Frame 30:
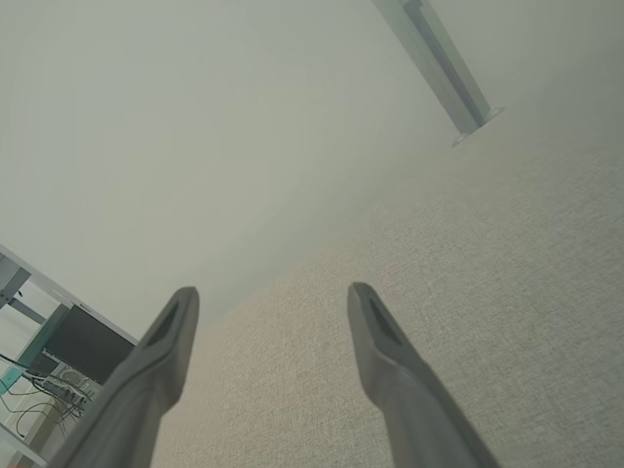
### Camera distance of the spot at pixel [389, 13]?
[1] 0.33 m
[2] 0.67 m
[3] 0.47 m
[2]

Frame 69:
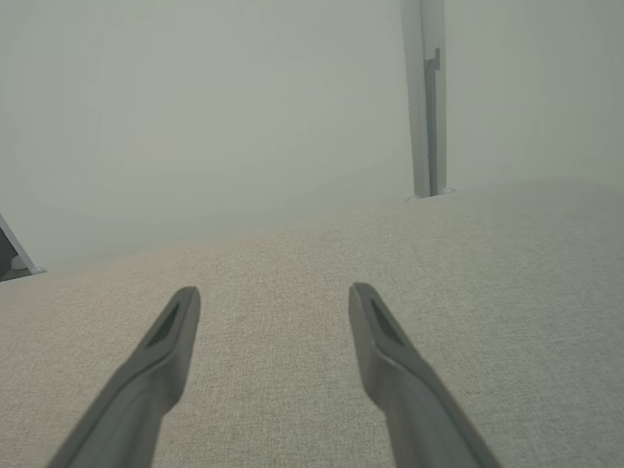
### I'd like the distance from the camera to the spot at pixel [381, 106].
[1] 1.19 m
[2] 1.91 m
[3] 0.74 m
[3]

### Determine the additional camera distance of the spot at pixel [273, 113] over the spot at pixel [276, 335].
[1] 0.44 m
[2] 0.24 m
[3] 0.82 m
[1]

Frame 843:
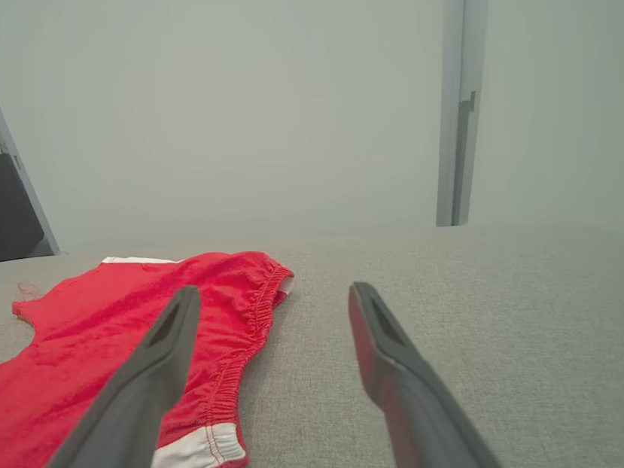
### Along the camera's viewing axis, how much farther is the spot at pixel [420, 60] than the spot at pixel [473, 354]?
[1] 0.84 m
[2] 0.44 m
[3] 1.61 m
[2]

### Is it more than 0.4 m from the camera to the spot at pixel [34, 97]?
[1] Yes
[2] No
[1]

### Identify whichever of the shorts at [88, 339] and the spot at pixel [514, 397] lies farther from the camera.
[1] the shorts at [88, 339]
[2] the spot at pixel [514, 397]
[1]

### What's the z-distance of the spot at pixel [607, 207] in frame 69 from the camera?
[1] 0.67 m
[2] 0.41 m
[2]

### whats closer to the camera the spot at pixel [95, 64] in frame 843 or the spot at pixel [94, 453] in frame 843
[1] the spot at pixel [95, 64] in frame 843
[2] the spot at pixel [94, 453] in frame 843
[2]

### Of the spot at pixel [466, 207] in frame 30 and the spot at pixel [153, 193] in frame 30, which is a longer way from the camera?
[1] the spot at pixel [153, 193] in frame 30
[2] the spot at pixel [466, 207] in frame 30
[1]

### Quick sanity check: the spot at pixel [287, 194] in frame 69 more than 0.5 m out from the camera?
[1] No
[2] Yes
[2]

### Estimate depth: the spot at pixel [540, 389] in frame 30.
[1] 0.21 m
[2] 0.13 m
[1]

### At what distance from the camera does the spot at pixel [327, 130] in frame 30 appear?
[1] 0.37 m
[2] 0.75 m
[2]

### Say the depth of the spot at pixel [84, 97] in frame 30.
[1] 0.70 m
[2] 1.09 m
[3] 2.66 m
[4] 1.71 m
[1]

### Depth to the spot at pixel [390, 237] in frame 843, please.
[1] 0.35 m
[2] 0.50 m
[2]

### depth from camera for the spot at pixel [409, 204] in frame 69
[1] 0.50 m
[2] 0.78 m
[1]

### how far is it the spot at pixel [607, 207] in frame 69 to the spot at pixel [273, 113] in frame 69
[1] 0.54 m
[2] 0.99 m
[1]

